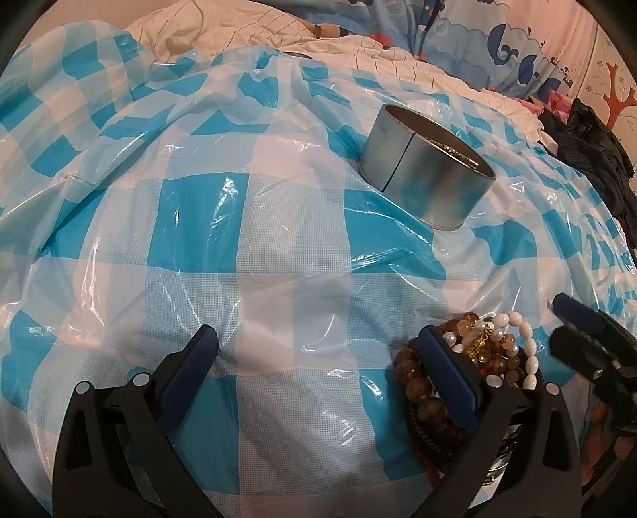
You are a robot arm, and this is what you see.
how much behind the spot at [428, 319] is the spot at [495, 120]
Round it. -> The offset in depth of the spot at [495, 120] relative to the spot at [428, 319] is 0.24 m.
From the viewpoint of this shot, is the spot at [229, 273] under 0.15 m away? -> Yes.
Which is farther away in this picture, the spot at [449, 314] or the spot at [342, 75]? -> Of the spot at [449, 314] and the spot at [342, 75], the more distant from the viewpoint is the spot at [342, 75].
distance camera the spot at [317, 448]
Round it. -> From where the picture was taken, the spot at [317, 448] is about 0.07 m away.
What's the camera's distance to the spot at [381, 394]? Round it. -> Seen from the camera, the spot at [381, 394] lies at a depth of 0.09 m.
What's the distance between the spot at [428, 319] and the spot at [229, 273]? Round it. -> The spot at [428, 319] and the spot at [229, 273] are 0.10 m apart.
